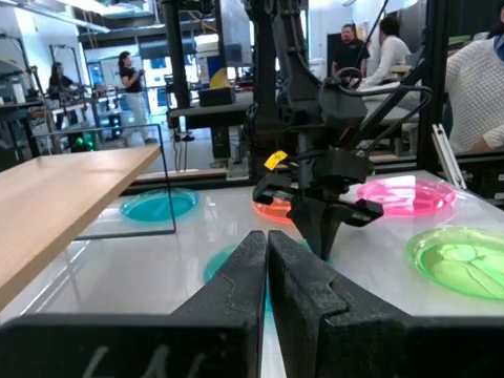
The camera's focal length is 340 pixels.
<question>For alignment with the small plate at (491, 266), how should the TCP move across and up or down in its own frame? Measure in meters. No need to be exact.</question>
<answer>You'd move 0.29 meters right and 0.16 meters down.</answer>
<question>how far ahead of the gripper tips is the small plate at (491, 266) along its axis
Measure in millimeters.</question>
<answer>I'd say 241 millimeters.</answer>
